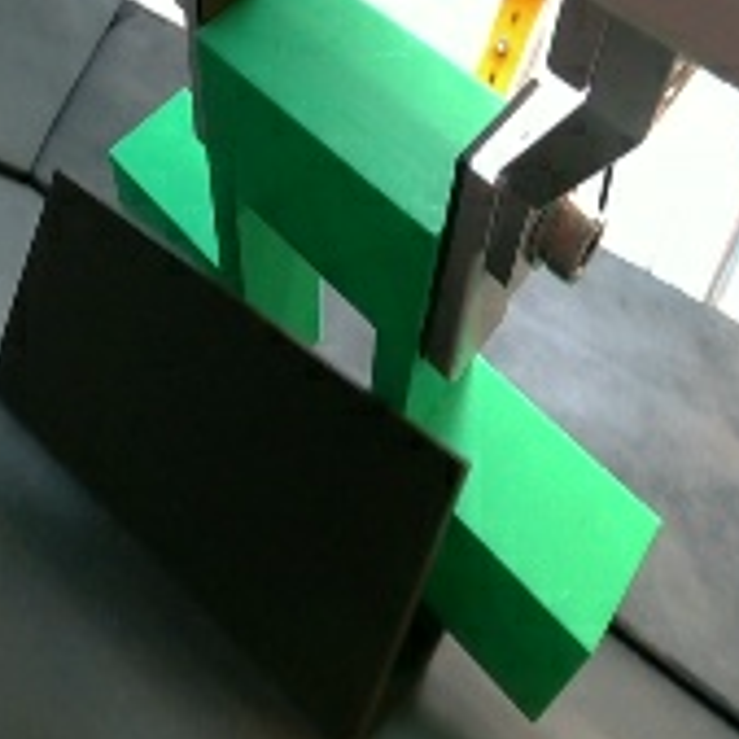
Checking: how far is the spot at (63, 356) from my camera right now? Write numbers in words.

Seventeen centimetres

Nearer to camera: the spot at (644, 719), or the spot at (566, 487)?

The spot at (566, 487)

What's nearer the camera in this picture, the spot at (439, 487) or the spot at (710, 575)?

The spot at (439, 487)

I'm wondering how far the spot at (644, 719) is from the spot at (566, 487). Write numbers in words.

Thirteen centimetres

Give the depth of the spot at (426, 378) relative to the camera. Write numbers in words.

Fifteen centimetres

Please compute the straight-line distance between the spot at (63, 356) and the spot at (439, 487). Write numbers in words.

Ten centimetres

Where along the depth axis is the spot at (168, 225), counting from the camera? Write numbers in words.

Nineteen centimetres

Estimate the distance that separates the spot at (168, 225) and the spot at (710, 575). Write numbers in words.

Twenty-nine centimetres

